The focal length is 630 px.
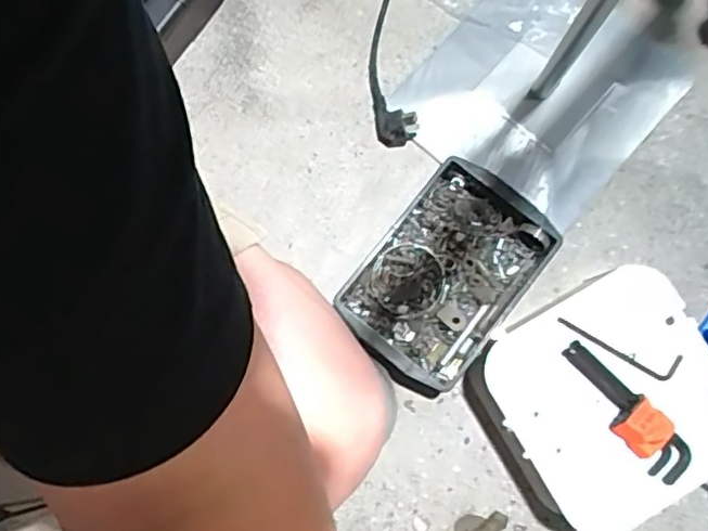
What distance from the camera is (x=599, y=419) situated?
2.259 feet

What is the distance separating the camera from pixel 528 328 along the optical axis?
71.7cm

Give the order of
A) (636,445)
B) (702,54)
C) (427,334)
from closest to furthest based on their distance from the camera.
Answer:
(636,445) → (427,334) → (702,54)

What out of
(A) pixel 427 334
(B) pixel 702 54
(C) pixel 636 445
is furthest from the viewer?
(B) pixel 702 54

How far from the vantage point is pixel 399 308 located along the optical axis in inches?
30.51

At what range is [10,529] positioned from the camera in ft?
2.536

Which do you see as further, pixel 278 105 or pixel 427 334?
pixel 278 105

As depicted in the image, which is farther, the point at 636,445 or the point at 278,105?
the point at 278,105

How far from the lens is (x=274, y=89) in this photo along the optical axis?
884 millimetres

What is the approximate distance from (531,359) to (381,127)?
1.187 ft

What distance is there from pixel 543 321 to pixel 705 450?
0.217 metres

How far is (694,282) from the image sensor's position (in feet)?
2.687

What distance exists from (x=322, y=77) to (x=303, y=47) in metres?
0.058

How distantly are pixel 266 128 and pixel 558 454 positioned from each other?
562 millimetres

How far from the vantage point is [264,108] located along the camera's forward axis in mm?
887

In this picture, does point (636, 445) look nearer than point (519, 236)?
Yes

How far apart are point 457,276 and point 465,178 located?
0.418 feet

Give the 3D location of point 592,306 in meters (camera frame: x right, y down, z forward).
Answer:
(0.267, 0.045, 0.706)

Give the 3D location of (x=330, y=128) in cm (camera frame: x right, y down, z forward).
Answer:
(-3.3, -18.9, 87.2)

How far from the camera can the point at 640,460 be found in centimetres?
67.9

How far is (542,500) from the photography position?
778 millimetres

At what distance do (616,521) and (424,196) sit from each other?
1.408ft

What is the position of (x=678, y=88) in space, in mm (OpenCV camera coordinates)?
(444, -243, 863)
